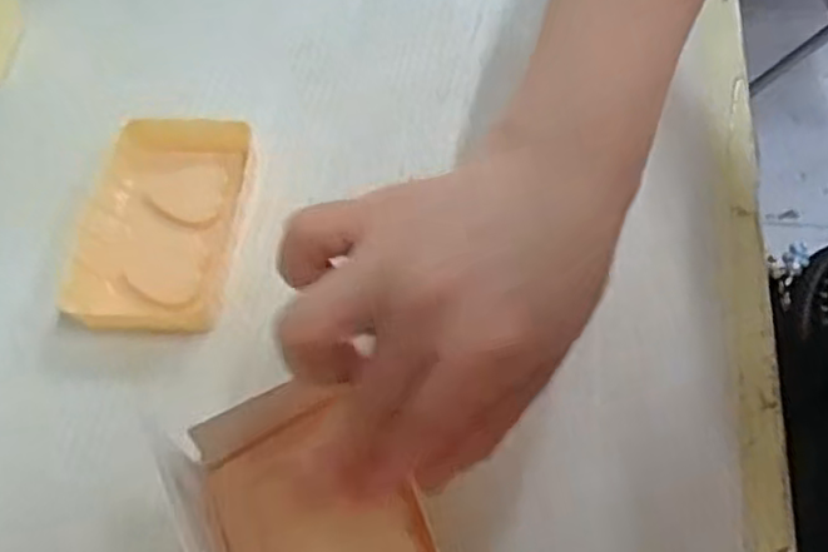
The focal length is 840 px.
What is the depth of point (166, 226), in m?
0.367
